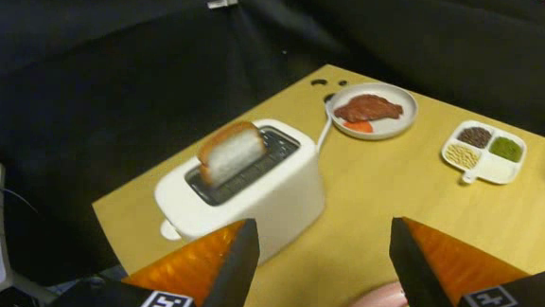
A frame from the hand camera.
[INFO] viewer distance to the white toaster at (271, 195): 0.37 meters
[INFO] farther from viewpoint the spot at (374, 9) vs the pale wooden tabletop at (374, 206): the spot at (374, 9)
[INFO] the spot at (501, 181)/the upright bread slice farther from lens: the spot at (501, 181)
